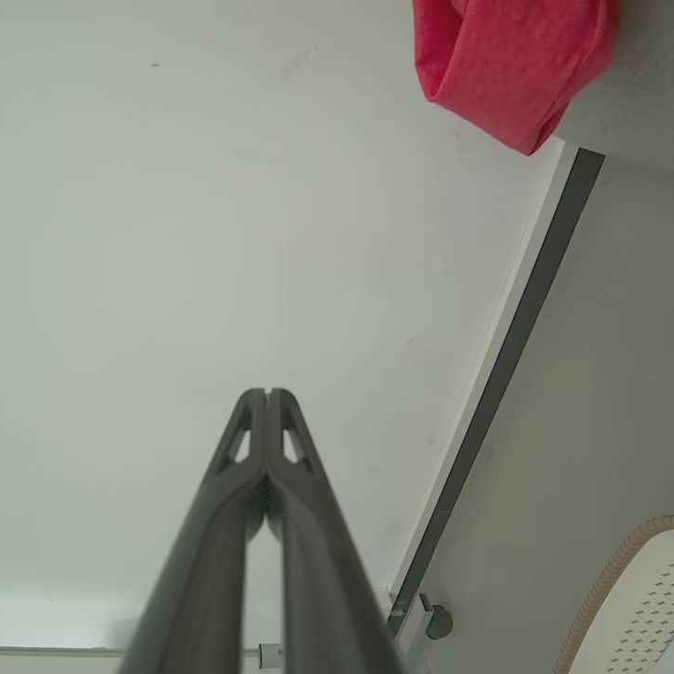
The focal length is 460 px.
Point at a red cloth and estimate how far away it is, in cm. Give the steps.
Position in the image: (509, 52)
Endpoints: (418, 77), (594, 77)
Apparent span = 594 - 418 = 176 px
Actual span: about 7.4 cm
Distance from the camera = focal length * actual span / apparent span = 460 * 7.4 / 176 = 19.3 cm
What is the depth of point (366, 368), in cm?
75.3
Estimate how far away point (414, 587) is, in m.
1.047
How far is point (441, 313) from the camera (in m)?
0.708
